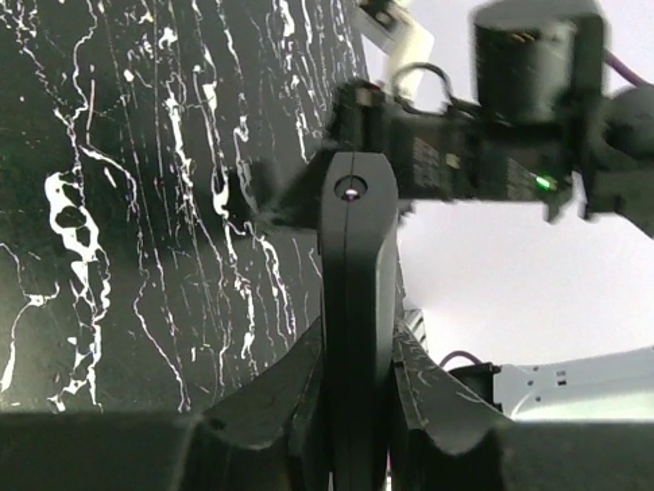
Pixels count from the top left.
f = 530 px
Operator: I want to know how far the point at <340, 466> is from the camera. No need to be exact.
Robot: Depth: 4 inches.
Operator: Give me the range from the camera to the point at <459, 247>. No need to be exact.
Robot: Looks like 32 inches.
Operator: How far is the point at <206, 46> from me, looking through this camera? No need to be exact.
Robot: It's about 15 inches away.
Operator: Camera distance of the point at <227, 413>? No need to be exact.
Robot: Close to 3 inches.
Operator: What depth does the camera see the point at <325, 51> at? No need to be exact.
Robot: It's roughly 24 inches from the lens.
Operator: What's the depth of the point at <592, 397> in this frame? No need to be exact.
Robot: Roughly 18 inches from the viewpoint.
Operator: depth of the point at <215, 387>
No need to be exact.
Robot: Roughly 13 inches.
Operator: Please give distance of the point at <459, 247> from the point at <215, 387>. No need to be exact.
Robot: roughly 22 inches
